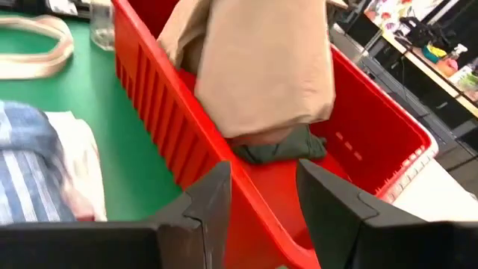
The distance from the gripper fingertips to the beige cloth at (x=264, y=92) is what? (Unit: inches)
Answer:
6.9 inches
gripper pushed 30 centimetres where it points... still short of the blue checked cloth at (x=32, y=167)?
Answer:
nope
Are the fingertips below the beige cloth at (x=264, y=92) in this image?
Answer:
yep
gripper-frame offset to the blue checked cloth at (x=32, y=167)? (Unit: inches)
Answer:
9.2 inches to the left, 2.8 inches down, 5.3 inches forward
